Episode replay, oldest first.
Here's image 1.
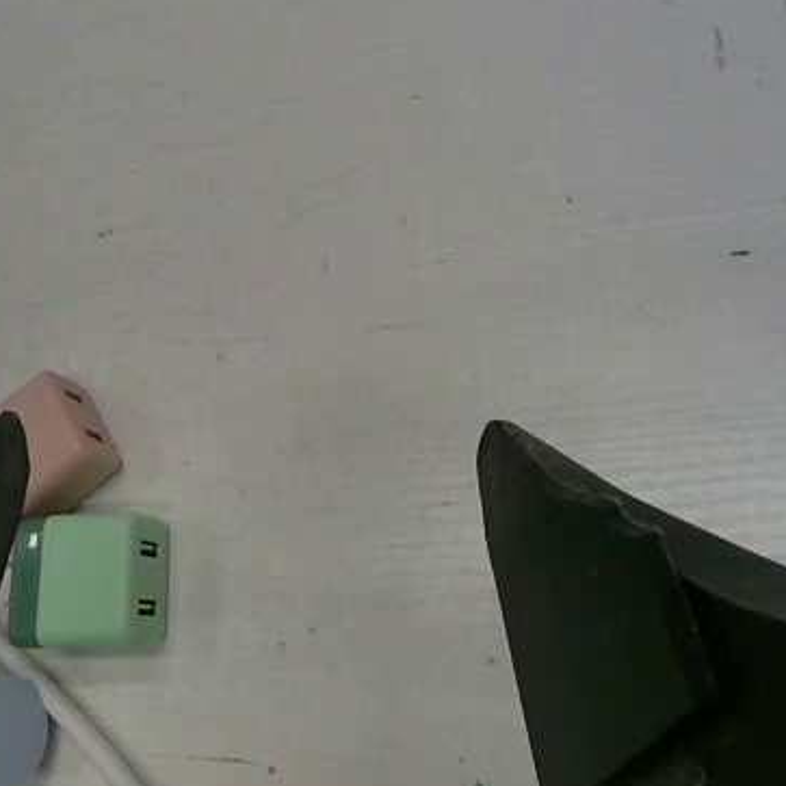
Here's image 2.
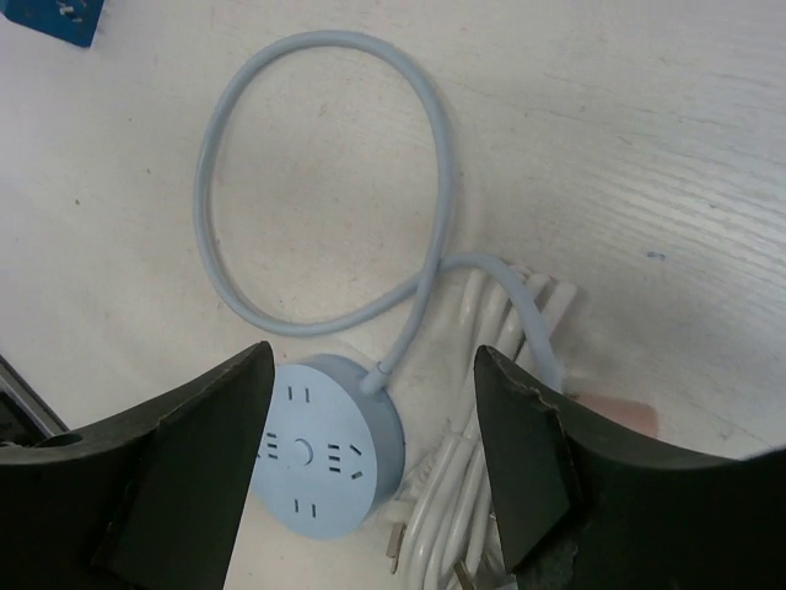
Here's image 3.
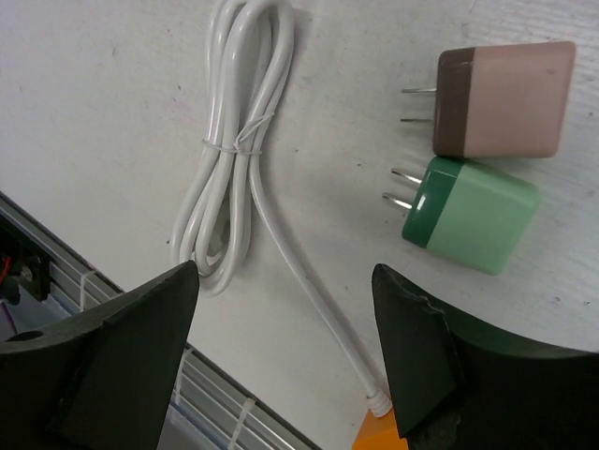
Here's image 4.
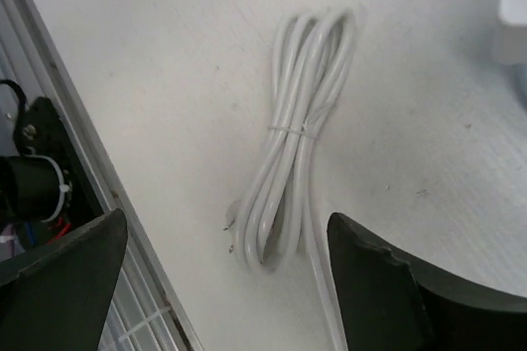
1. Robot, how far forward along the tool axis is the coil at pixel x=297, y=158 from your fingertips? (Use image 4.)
Roughly 8.4 cm
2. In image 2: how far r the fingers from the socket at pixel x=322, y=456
Roughly 13.7 cm
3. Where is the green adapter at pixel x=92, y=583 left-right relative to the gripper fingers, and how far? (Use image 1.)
Left: 5.3 cm
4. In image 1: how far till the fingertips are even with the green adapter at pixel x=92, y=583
Roughly 2.4 cm
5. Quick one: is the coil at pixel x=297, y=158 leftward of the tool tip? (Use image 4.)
No
